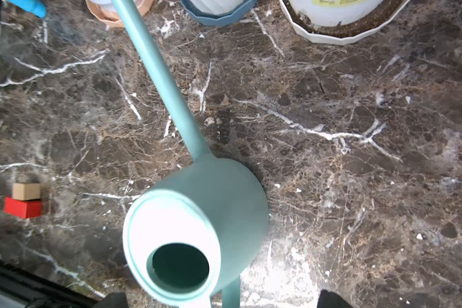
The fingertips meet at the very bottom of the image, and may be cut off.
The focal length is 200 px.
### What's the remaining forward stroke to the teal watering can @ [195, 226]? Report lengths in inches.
2.2

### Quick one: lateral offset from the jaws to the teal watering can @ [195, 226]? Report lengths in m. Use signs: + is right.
-0.018

